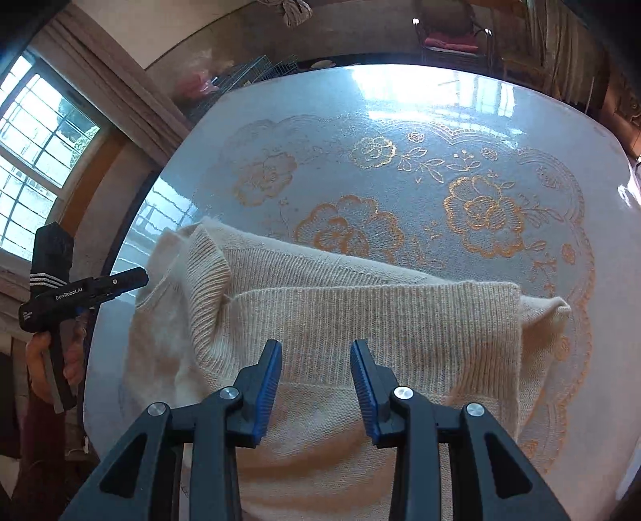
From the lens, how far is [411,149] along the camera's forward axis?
253 mm

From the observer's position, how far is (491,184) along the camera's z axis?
0.671 ft

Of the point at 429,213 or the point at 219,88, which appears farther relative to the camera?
the point at 219,88

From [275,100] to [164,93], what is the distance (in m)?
1.282

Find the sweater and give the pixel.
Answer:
[360,320]

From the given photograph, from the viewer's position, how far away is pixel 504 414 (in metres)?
0.128

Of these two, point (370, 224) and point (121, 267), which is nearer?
point (370, 224)

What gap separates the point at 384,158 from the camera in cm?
26.1

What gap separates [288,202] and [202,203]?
0.169 m

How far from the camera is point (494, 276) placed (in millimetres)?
181

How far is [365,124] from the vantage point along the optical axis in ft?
0.953

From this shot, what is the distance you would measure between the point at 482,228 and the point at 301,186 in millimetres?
215

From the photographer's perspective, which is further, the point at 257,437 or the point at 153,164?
the point at 153,164

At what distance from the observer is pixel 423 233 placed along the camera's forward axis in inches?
8.59

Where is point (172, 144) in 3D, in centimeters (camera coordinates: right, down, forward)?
(-91.4, -86.1, 119.6)

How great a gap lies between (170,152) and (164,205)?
4.028ft

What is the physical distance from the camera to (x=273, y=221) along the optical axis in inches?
11.31

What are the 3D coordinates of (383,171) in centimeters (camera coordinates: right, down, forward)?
(7.9, -12.5, 25.6)
